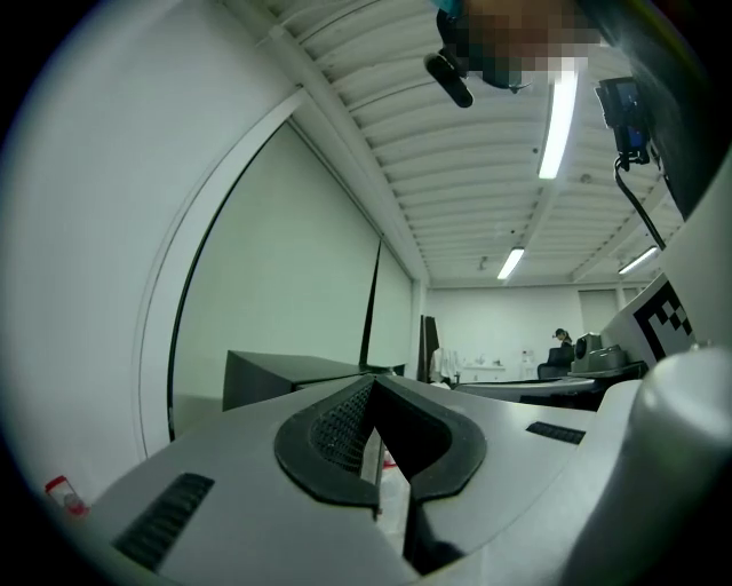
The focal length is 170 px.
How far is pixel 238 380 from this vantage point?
15.19 inches

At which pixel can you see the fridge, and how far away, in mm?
(286, 375), 310 mm

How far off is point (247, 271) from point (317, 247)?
2.032 ft

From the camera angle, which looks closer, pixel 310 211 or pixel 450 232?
pixel 310 211

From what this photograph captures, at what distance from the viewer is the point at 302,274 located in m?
1.203

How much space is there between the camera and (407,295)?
3.515 m

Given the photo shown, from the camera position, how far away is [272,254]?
3.238 feet

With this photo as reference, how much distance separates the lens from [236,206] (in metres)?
0.755

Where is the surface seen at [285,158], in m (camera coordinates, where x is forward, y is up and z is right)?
(1.012, 0.976, -0.613)

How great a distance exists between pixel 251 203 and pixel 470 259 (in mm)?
3852

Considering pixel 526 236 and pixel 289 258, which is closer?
pixel 289 258

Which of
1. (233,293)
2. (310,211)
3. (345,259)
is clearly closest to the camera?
(233,293)

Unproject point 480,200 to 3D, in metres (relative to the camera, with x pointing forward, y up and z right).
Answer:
(1.925, 1.214, 1.501)

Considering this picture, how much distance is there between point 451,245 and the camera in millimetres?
3045

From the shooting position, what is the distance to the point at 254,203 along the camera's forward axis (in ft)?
2.796

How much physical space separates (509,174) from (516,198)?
0.435 m

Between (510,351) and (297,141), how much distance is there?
5.332m

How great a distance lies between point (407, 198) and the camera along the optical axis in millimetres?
2170
